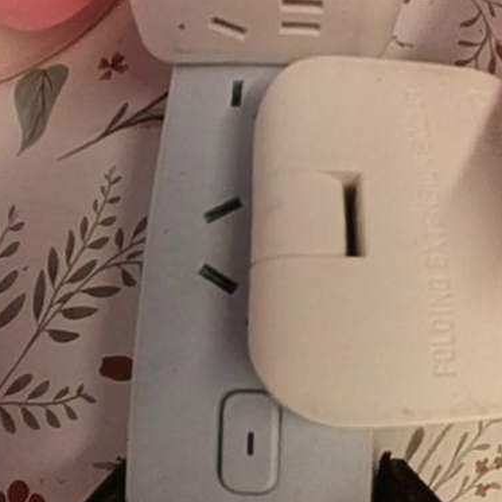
Suppose a light puff of air blows the pale grey power strip slightly toward the camera's left. Do the pale grey power strip and the white adapter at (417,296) end up closer together or further apart? Format: JSON
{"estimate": "further apart"}
If a sheet slid horizontally across the camera's lens and covered the white adapter before the pale grey power strip, which side did it come in from, right or left? Format: JSON
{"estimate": "right"}
